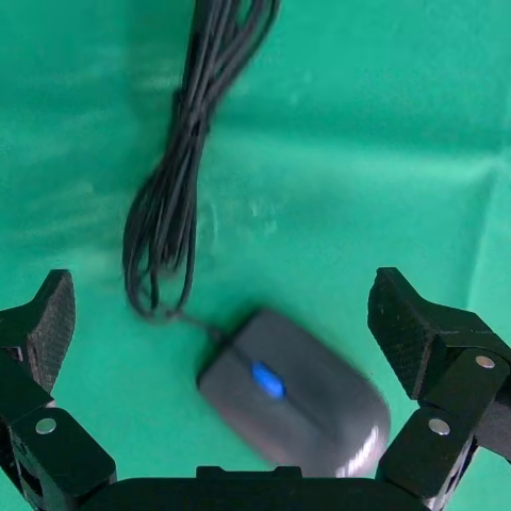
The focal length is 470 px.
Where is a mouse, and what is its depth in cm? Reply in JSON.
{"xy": [294, 391], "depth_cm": 22.3}
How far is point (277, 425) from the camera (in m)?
0.23
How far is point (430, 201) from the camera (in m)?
0.23
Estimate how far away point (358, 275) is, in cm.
23.1
